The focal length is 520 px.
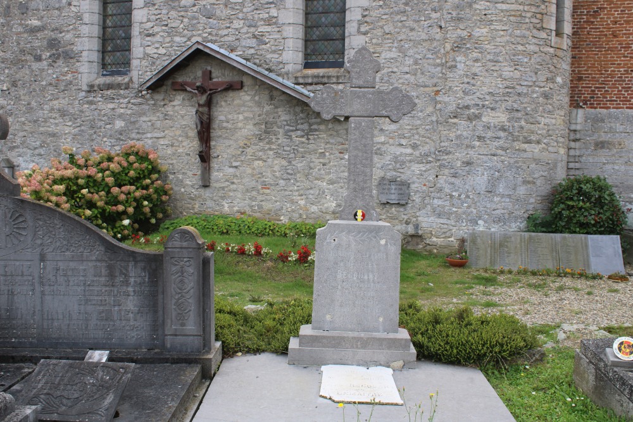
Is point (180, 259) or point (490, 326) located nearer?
point (180, 259)

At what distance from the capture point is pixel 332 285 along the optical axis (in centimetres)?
464

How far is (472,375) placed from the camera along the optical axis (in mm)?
4418

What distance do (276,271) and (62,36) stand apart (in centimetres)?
815

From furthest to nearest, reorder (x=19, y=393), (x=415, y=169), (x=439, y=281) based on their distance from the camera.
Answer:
(x=415, y=169), (x=439, y=281), (x=19, y=393)

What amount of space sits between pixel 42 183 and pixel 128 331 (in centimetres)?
677

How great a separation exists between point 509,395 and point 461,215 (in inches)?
246

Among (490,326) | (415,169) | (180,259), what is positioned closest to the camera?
(180,259)

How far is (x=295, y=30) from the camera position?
35.6 feet

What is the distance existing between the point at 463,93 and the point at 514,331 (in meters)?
6.15

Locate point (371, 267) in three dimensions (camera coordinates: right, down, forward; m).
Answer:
(0.49, 0.51, 4.63)

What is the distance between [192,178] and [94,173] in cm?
207

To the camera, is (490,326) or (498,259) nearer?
(490,326)

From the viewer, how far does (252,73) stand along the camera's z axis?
1046 cm

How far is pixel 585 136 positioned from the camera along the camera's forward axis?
36.5 feet

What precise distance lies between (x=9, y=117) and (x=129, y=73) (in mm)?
3256

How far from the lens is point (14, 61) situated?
12.4 metres

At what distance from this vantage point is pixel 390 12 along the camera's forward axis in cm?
1020

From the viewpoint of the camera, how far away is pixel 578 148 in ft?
36.7

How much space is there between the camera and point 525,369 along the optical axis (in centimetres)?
461

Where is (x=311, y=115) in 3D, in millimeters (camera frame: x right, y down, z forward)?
(-111, -1964, 10727)

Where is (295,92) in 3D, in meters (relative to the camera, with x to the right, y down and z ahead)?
(-0.40, -2.33, 10.23)

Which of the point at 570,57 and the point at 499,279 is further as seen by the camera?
the point at 570,57
